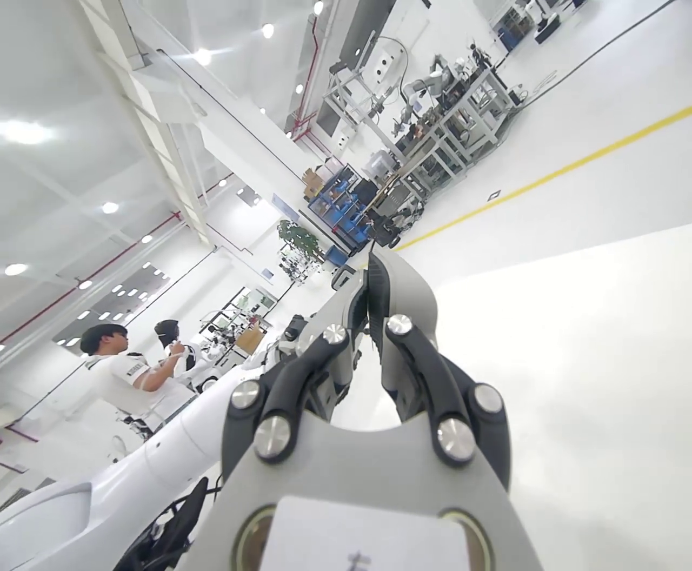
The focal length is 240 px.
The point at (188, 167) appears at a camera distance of 547.5 centimetres.
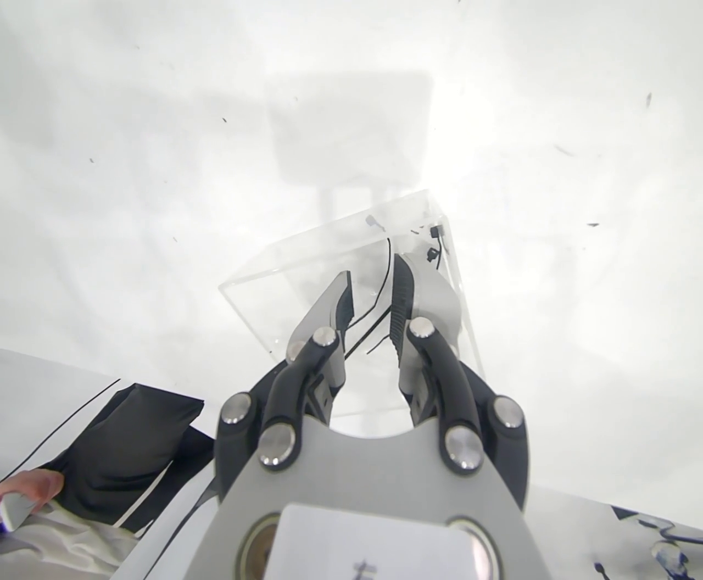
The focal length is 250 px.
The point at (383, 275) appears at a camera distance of 13.6 centimetres.
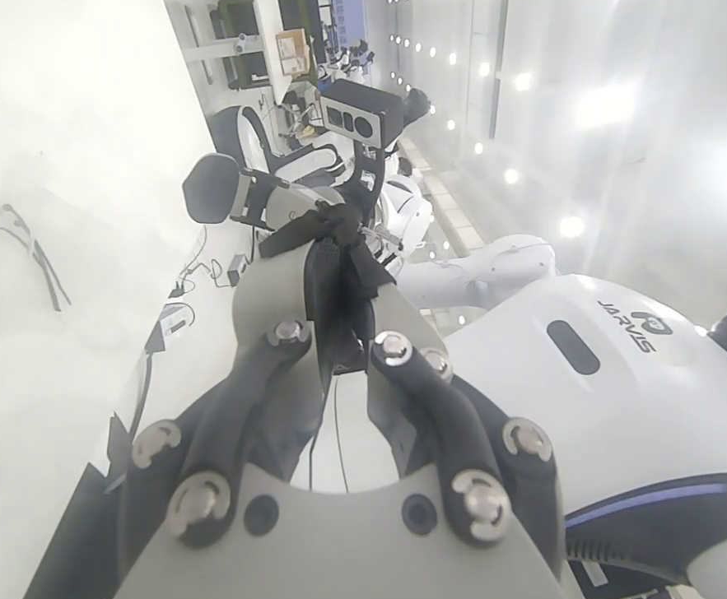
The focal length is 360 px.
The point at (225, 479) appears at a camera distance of 6.5 centimetres.
